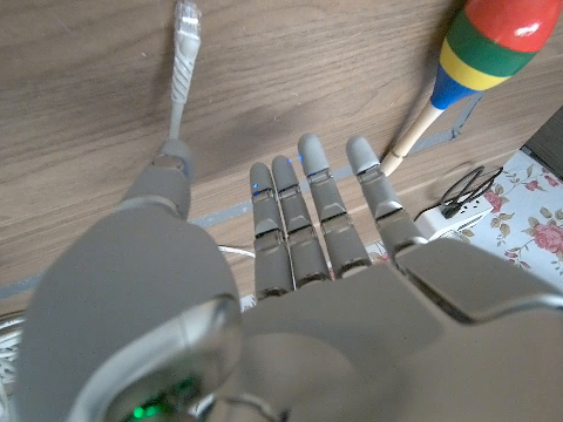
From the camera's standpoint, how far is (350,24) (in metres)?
0.174

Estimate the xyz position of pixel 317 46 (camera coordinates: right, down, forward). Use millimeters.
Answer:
(24, -101, 177)

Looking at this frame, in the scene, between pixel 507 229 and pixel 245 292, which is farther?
pixel 507 229

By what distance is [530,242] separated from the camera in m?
0.538

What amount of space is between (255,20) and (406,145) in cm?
19.4

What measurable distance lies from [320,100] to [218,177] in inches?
4.14

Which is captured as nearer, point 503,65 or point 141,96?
point 141,96

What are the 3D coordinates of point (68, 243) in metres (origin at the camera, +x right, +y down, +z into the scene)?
(-0.185, 0.026, 0.223)

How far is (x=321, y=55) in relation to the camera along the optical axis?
0.183 meters

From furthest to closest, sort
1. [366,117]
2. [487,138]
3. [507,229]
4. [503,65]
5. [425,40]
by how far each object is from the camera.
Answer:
1. [507,229]
2. [487,138]
3. [366,117]
4. [425,40]
5. [503,65]

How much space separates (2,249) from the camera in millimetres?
201

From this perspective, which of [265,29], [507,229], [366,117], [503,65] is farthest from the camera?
[507,229]

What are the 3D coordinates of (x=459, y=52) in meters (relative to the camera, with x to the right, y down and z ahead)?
(0.126, -0.103, 0.189)

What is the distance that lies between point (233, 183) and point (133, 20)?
13.5 cm

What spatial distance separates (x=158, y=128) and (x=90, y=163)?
5.2 centimetres

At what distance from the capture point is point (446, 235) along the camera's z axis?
20.47 inches

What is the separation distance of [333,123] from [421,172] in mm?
214

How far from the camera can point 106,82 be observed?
0.476ft

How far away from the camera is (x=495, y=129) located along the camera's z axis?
1.208 feet

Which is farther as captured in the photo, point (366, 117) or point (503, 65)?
point (366, 117)

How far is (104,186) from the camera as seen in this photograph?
195 millimetres

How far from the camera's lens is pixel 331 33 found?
0.174 meters

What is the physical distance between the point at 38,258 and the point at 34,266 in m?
0.013
